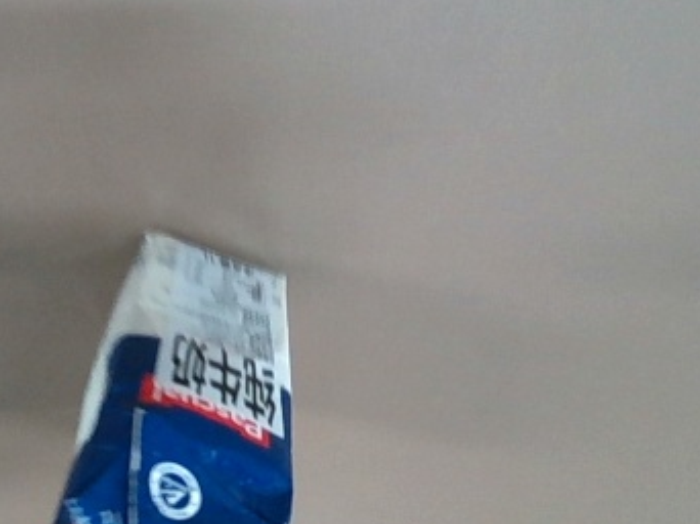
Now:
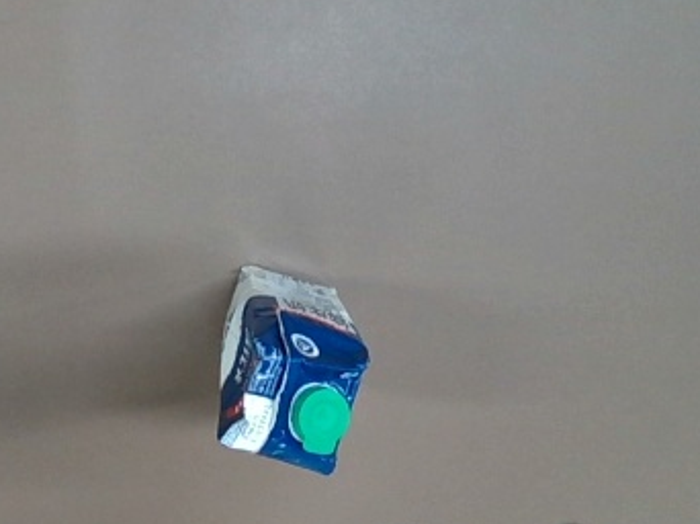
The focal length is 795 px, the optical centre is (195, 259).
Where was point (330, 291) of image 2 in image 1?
[275, 286]
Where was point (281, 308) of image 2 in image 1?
[159, 382]
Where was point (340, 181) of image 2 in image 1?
[312, 114]
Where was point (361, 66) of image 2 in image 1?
out of view
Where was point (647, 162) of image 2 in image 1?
out of view
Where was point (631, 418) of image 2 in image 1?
[687, 480]
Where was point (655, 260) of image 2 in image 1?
out of view
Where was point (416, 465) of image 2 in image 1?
[376, 512]
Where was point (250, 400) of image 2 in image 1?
out of view
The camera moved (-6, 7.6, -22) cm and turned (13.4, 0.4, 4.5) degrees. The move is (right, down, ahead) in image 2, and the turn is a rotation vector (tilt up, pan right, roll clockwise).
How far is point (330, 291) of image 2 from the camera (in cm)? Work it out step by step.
Same point in image 1: (275, 286)
Lens distortion: small
With the camera's turn undone = (275, 286) rotated by (-13.4, -0.4, -4.5) degrees = (282, 470)
Shift in y = 470 - 291 = 179 px
Pixels from centre = 470 - 259 = 211 px
Depth = (focal length · move down - pixels from centre · move ahead) / shift = (795 · 7.6 - 211 · (-22)) / 179 = (6042 - (-4642)) / 179 = 10684 / 179 = 59.7 cm
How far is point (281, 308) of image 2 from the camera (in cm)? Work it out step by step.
Same point in image 1: (159, 382)
Lens distortion: small
With the camera's turn undone = (159, 382) rotated by (-13.4, -0.4, -4.5) degrees = (169, 586)
Shift in y = 586 - 308 = 278 px
Pixels from centre = 586 - 259 = 327 px
Depth = (focal length · move down - pixels from centre · move ahead) / shift = (795 · 7.6 - 327 · (-22)) / 278 = (6042 - (-7194)) / 278 = 13236 / 278 = 47.6 cm
